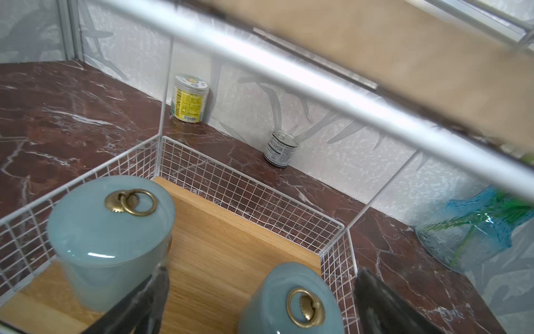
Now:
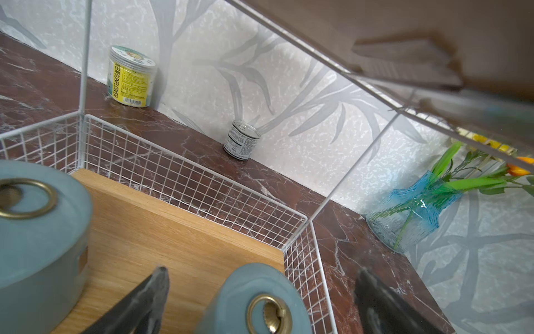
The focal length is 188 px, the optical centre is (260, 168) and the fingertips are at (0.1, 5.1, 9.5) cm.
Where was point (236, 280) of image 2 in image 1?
[276, 276]
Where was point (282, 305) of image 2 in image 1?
[317, 299]
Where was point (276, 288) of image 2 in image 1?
[311, 285]
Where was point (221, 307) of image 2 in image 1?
[264, 296]
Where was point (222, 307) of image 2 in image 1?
[265, 296]
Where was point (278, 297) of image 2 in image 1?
[312, 292]
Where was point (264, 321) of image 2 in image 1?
[301, 309]
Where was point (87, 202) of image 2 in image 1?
[172, 206]
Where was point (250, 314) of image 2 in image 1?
[289, 302]
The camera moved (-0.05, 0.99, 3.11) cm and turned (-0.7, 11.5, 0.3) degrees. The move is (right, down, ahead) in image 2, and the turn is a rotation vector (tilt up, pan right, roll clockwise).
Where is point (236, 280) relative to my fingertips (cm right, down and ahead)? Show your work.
Match in image 1: (276, 276)
Lens distortion: small
Without the rotation = (276, 276) rotated by (0.7, -11.5, -0.3) degrees = (239, 273)
Shift in y = 273 − 280 = -7 px, too small to triangulate
Depth by eye ≈ 13.7 cm
Right of the camera ≈ -1.8 cm
Down from the camera ≈ 7.6 cm
Offset = (right, down, depth) − fingertips = (-1.8, 7.6, 13.7) − (0.1, 5.1, 9.5) = (-1.9, 2.5, 4.2) cm
Between the fingers? no
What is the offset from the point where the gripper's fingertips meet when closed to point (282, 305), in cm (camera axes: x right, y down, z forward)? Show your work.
Match in image 1: (317, 299)
Lens distortion: small, but non-square pixels can throw off triangulation
Depth by eye ≈ 13.1 cm
Right of the camera ≈ 1.6 cm
Down from the camera ≈ 8.9 cm
Offset = (right, down, depth) − fingertips = (1.6, 8.9, 13.1) − (0.1, 5.1, 9.5) = (1.5, 3.8, 3.6) cm
Between the fingers? no
